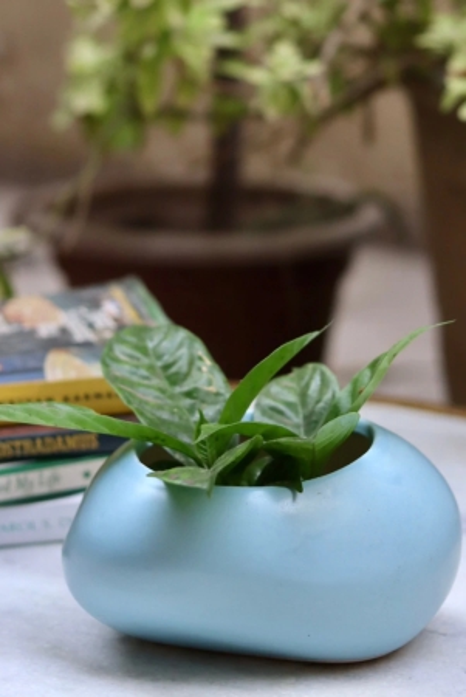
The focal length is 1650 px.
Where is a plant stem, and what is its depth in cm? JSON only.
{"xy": [225, 152], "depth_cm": 175.2}
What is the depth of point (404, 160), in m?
2.331
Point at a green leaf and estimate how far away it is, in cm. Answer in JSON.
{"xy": [166, 377], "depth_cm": 89.5}
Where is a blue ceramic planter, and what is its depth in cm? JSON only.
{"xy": [271, 556], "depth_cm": 82.6}
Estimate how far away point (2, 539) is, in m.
0.979
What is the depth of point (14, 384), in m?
0.988
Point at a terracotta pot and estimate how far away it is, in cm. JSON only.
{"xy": [223, 265], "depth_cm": 159.9}
